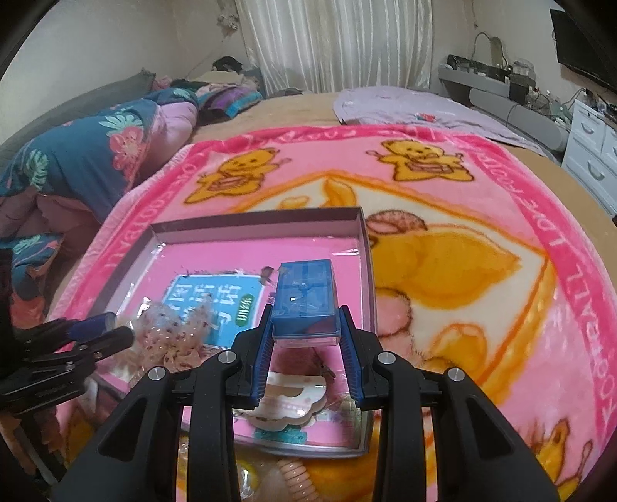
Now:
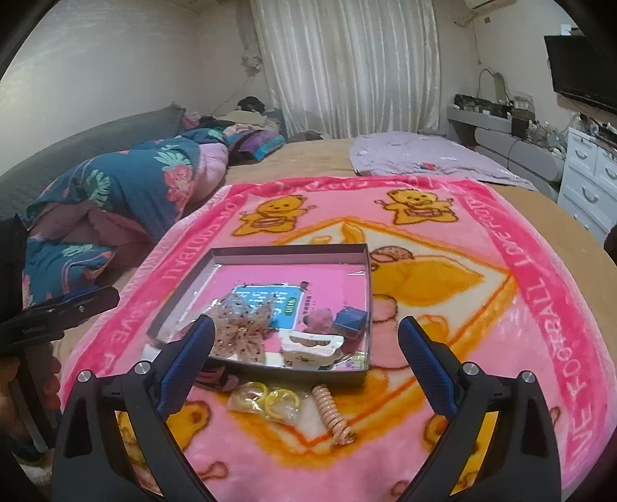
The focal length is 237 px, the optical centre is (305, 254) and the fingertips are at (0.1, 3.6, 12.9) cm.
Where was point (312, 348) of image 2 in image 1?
[275, 400]
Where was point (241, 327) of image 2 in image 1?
[170, 350]
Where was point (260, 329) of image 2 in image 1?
[196, 345]
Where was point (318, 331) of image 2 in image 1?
[286, 369]
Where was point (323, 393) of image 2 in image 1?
[298, 478]
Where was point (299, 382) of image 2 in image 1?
[257, 449]
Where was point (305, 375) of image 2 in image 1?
[267, 449]
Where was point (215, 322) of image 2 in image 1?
[139, 338]
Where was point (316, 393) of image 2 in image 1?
[283, 470]
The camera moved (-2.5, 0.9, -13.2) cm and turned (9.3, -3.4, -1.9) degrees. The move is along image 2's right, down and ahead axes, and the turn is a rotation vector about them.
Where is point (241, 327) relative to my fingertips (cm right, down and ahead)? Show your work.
Same point in image 1: (170, 350)
Lens distortion: too large to triangulate
Depth by eye ≈ 28.8 cm
Right of the camera ≈ -8.3 cm
Down from the camera ≈ 9.5 cm
Offset = (right, down, depth) - fingertips = (-8.3, 9.5, 28.8) - (0.1, 3.6, 12.9) = (-8.4, 5.9, 15.9) cm
Would closing now pinch that exact spot? no
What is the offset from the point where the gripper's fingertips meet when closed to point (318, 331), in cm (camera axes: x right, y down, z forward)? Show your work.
Same point in image 1: (286, 369)
Lens distortion: small
With the camera's turn undone = (286, 369) rotated by (-9.3, 3.4, 1.9) degrees = (294, 420)
Shift in y = 420 - 331 = 89 px
Pixels from centre = 420 - 254 = 166 px
Depth = (focal length × move down - pixels from centre × move ahead) / shift = (237 × 0.9 - 166 × (-13.2)) / 89 = (213.3 - (-2191.2)) / 89 = 2404.5 / 89 = 27.0 cm
Right of the camera ≈ 1.5 cm
Down from the camera ≈ 9.2 cm
Offset = (right, down, depth) - fingertips = (1.5, 9.2, 27.0) - (0.1, 3.6, 12.9) = (1.4, 5.6, 14.1) cm
Would closing now pinch that exact spot? no
